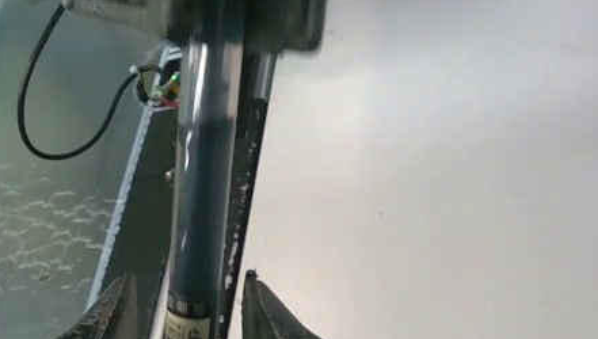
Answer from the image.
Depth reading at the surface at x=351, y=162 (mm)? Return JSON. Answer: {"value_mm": 457}
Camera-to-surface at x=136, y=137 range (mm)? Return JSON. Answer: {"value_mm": 552}
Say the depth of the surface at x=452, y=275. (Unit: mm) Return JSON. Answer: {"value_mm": 380}
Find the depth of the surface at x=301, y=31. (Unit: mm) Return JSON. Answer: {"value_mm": 84}
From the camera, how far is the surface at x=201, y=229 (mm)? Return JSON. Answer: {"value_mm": 101}
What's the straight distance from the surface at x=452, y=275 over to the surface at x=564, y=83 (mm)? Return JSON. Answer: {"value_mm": 159}
